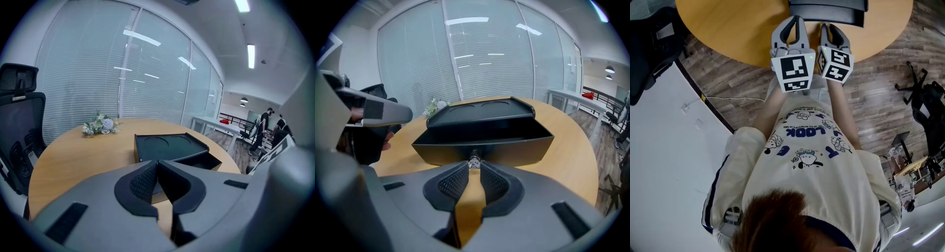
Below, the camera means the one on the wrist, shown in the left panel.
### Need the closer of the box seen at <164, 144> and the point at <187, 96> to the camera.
The box seen at <164, 144> is in front.

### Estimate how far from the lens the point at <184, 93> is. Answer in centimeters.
118.1 cm or so.

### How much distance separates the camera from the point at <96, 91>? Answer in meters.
About 0.556 m.

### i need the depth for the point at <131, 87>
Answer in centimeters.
Somewhere near 72.7 cm.

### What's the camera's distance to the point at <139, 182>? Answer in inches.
I'd estimate 2.6 in.

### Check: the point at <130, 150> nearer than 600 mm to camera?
Yes.

